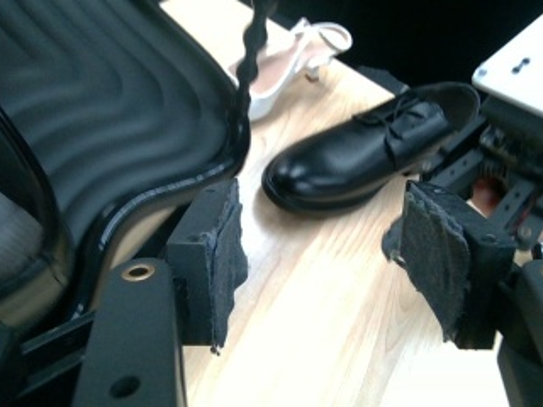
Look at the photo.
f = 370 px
Looking through the camera, the white sandal at (299, 51) is about 44.6 cm away.
From the camera's viewpoint, the closer of the spot at (299, 178) and the spot at (306, 128) is the spot at (299, 178).
From the look of it, the spot at (384, 219) is 41.3 cm from the camera.
From where the picture was taken, the spot at (340, 236) is about 38.7 cm away.
